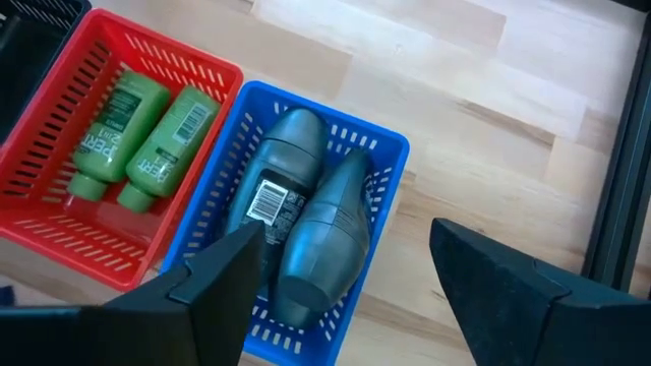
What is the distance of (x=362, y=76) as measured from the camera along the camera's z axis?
274mm

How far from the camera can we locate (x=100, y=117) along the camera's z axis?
23.3 cm

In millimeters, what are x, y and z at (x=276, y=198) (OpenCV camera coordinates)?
(-27, 8, 187)

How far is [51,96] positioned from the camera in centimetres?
21.0

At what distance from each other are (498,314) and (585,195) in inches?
10.08

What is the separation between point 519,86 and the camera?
0.906 feet

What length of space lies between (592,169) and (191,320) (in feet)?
1.06

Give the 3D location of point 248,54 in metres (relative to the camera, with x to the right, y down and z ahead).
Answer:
(-0.063, -0.107, 0.274)

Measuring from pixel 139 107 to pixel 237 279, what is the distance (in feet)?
0.69

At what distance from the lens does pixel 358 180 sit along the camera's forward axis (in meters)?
0.20

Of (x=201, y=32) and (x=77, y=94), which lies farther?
(x=201, y=32)

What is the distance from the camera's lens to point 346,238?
0.544ft

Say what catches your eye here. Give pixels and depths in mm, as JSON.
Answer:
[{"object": "blue basket", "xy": [394, 153], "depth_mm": 209}, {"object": "red basket", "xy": [61, 218], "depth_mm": 231}]

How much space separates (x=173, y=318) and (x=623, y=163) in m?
0.33

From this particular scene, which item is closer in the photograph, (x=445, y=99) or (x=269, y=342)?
(x=269, y=342)

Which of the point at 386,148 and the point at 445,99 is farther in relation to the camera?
the point at 445,99

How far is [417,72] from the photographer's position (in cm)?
27.5

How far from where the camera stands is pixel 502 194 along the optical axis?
26.3 cm
